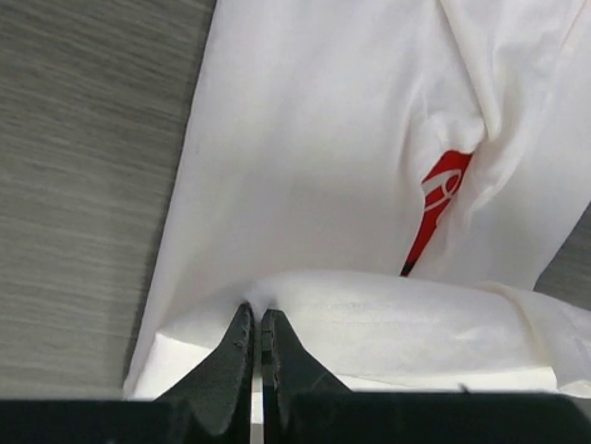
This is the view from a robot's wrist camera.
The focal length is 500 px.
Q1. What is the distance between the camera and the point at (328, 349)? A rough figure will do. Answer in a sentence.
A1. The range from the camera to the point at (328, 349) is 17 cm.

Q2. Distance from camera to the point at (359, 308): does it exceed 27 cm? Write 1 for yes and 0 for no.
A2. 0

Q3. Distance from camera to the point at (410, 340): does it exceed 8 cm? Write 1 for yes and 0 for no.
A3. 1

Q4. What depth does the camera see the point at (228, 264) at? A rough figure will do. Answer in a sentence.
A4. The point at (228, 264) has a depth from the camera of 25 cm.

